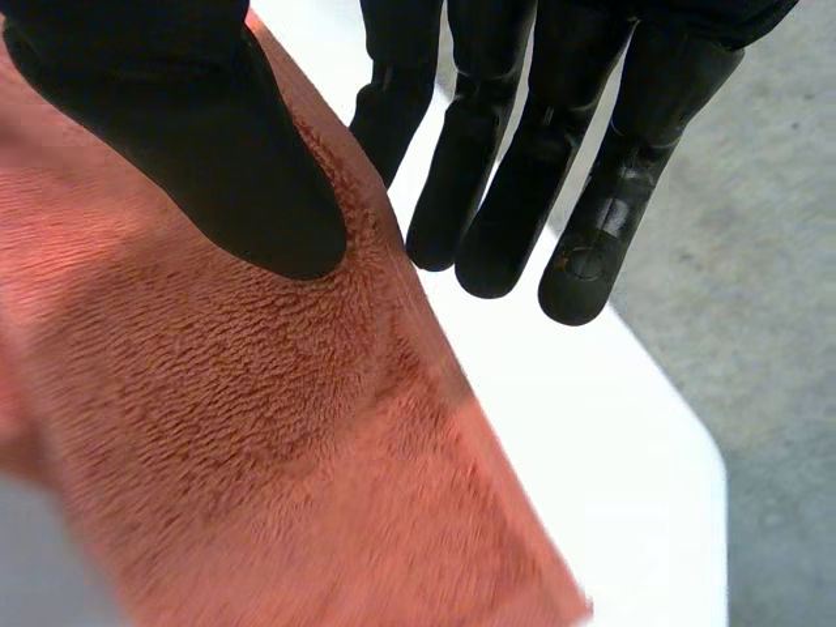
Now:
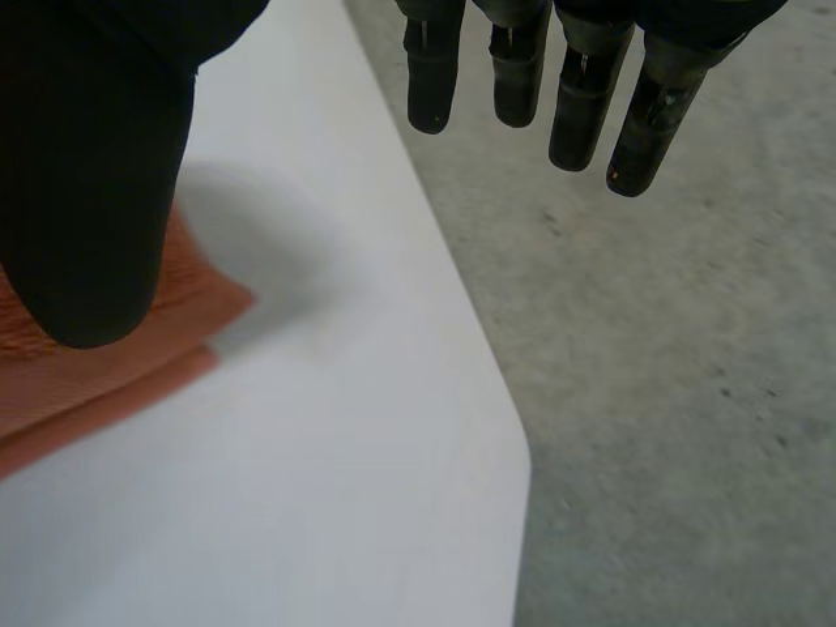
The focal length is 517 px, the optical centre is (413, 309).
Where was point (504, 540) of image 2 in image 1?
[707, 535]
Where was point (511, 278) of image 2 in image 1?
[667, 311]
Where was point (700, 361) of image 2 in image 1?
out of view
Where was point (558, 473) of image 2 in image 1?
[757, 472]
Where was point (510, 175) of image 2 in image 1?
[644, 230]
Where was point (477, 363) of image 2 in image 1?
[652, 390]
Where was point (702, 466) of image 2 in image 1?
out of view
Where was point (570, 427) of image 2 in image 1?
[757, 430]
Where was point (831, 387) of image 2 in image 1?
out of view
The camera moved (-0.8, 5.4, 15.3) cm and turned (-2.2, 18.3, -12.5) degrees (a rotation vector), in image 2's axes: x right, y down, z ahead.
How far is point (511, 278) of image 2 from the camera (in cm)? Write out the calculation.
In image 1: (667, 311)
Lens distortion: small
Without the rotation = (667, 311) rotated by (2.2, -18.3, 12.5) degrees = (482, 325)
Parallax in y = 325 - 278 = 47 px
Pixels from centre = 325 - 309 = 16 px
Depth = (focal length * move down - pixels from centre * move ahead) / parallax = (517 * 5.4 - 16 * 15.3) / 47 = (2791.8 - 244.8) / 47 = 2547 / 47 = 54.2 cm
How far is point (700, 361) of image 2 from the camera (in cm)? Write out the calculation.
In image 1: out of view, so can't triangulate
Depth ≈ 51.5 cm
